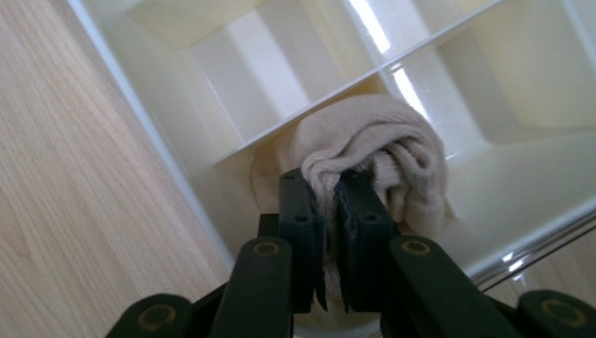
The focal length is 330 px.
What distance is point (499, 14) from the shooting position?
134 mm

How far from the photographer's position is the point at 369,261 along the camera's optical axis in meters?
0.075

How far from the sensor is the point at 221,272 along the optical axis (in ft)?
0.531

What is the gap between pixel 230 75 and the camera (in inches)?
6.07

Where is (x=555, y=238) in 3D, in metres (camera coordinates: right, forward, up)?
(0.128, 0.164, -0.034)

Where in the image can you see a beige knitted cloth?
[398,143]

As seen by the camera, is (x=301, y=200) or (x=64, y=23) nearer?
(x=301, y=200)

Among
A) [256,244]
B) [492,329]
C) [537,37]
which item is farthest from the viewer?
[537,37]

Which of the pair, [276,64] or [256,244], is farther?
[276,64]

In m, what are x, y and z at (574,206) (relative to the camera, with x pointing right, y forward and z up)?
(0.071, 0.086, -0.010)

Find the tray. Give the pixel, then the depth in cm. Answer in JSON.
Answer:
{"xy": [274, 59], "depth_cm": 15.4}

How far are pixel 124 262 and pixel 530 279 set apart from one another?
20.2 cm

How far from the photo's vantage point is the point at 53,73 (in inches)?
6.09

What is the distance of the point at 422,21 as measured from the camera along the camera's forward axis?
153 mm

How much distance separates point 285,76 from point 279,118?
2.0cm

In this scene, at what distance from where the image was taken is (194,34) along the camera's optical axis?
0.473ft

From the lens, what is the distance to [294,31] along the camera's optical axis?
6.04 inches

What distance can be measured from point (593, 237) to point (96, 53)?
0.846 feet
